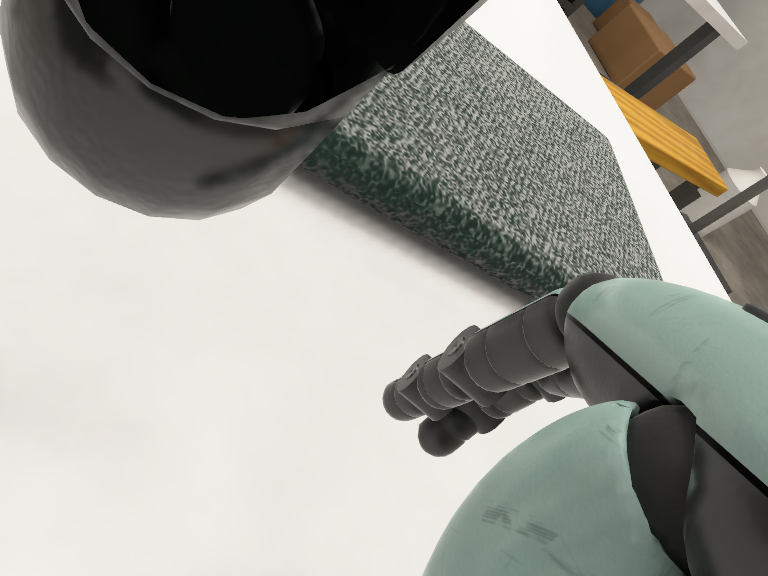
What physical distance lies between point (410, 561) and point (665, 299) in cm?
18.8

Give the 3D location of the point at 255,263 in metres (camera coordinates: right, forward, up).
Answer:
(-0.052, 0.281, 0.010)

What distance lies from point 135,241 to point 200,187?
240 mm

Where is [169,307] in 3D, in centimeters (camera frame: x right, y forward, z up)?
(-7.5, 24.2, -0.7)

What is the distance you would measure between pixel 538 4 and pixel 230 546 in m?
0.793

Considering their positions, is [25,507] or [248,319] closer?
[25,507]

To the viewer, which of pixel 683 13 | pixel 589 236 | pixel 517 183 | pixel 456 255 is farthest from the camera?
pixel 683 13

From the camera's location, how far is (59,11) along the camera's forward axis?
0.018 m

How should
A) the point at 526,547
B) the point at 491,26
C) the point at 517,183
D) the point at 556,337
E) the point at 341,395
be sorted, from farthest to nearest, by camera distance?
the point at 491,26, the point at 517,183, the point at 341,395, the point at 556,337, the point at 526,547

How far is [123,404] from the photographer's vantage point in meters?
0.211

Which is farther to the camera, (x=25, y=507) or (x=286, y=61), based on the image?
(x=25, y=507)

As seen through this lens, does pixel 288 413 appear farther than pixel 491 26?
No

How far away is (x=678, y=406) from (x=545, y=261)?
0.322 meters

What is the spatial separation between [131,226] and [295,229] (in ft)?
0.260

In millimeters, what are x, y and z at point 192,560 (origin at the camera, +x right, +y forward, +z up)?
(-56, 200, -79)

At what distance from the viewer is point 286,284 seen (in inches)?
11.28

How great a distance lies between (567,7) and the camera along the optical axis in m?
3.518

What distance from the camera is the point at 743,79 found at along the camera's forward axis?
5667 millimetres

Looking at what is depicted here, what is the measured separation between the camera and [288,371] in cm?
26.2

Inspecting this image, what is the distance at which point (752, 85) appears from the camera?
5609mm

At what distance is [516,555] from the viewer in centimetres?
7.5

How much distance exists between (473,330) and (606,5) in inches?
227.95

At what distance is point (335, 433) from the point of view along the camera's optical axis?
0.857 ft
